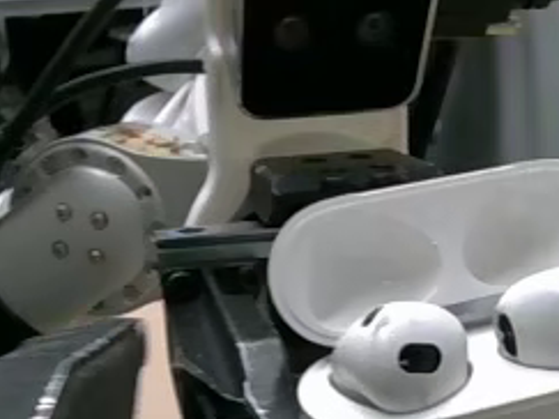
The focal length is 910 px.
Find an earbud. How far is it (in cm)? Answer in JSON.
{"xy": [401, 360], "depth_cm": 11.9}
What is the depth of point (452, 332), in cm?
11.9
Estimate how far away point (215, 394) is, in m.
0.145
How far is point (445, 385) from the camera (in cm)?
11.9
